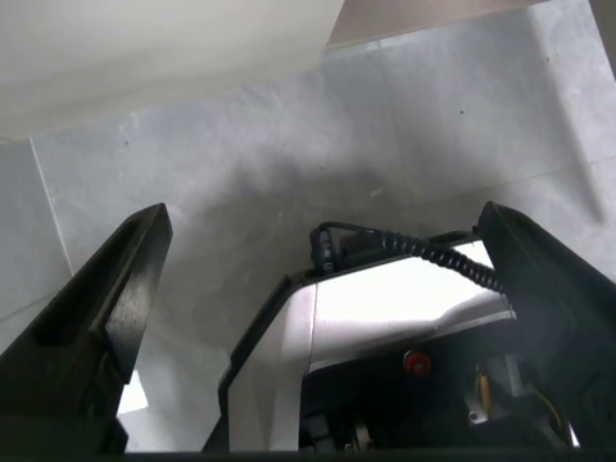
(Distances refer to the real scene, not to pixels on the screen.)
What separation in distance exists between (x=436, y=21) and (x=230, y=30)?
333mm

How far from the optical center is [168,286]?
0.667 metres

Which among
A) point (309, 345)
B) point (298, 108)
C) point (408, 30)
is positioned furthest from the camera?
point (298, 108)

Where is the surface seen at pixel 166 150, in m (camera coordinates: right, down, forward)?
(-0.215, -0.121, 0.632)

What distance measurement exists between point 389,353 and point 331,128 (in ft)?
1.161

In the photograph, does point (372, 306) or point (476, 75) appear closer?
point (372, 306)

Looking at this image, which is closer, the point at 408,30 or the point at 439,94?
the point at 408,30

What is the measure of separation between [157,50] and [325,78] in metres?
0.360

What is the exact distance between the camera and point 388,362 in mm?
479

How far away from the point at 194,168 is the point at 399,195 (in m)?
0.329

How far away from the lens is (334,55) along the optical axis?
64.5 cm

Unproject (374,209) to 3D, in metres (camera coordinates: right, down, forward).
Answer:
(0.107, -0.034, 0.690)

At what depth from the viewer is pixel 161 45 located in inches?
12.74

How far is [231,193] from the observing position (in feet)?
2.155

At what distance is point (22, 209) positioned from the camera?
562mm

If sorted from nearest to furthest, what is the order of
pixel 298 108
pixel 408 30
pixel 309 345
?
pixel 309 345 → pixel 408 30 → pixel 298 108

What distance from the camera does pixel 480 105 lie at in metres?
0.683

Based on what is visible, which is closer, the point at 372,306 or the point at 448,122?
the point at 372,306

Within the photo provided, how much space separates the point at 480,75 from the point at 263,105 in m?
0.348

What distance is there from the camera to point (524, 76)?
2.246 feet

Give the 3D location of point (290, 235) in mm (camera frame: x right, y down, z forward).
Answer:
(-29, 8, 681)

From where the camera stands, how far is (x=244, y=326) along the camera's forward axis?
27.58 inches

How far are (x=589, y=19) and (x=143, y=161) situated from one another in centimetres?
74.2
